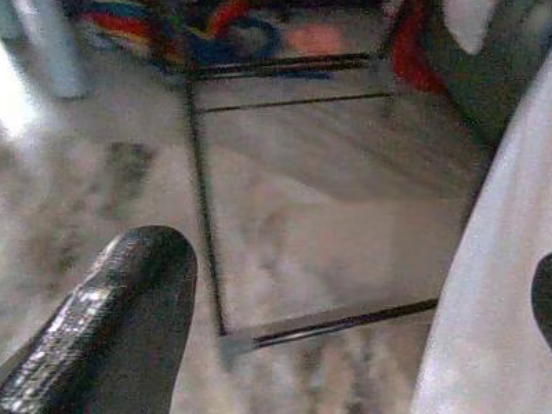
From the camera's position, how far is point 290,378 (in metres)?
0.80

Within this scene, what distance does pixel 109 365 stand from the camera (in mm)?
68

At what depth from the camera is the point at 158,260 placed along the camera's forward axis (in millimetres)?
88

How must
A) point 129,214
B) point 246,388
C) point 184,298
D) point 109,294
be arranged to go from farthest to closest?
point 129,214 → point 246,388 → point 184,298 → point 109,294

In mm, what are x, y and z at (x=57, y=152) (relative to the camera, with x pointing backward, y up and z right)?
(-1142, 104, -420)

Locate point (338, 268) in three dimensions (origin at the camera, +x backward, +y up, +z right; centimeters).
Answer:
(-94.6, -10.5, 10.6)

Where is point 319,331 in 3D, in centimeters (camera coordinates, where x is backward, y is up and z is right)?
(-82.5, -18.6, 6.4)

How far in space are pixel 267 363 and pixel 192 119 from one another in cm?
37.5

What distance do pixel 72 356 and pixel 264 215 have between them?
96.4 cm

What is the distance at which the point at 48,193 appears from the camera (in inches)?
41.63

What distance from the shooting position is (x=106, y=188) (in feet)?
3.52

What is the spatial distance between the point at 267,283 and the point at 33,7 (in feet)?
2.33

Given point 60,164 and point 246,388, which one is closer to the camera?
point 246,388

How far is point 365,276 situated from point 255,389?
270mm

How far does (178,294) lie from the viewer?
94 mm

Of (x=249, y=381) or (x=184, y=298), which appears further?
(x=249, y=381)

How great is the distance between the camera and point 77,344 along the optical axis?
67 mm

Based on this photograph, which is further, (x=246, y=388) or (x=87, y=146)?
(x=87, y=146)

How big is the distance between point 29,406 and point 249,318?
0.83 meters

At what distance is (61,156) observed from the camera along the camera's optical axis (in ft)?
3.73

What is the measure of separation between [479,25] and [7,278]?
917 mm

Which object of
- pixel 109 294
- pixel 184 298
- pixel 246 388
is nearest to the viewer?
pixel 109 294

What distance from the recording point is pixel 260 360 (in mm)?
821
